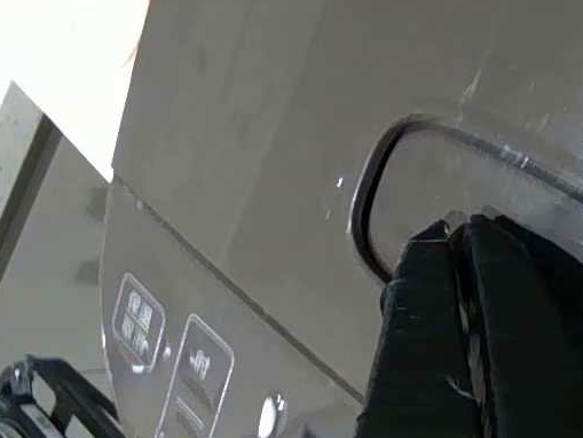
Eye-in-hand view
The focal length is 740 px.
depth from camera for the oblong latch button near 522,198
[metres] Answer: 0.131 metres.
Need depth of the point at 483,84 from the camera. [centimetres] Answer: 14.1 centimetres.
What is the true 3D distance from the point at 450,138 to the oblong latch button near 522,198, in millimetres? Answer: 23 millimetres.
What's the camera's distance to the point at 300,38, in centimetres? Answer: 18.0 centimetres.
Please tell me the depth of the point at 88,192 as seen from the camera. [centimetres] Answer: 77.1 centimetres.
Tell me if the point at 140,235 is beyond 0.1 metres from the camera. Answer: Yes.
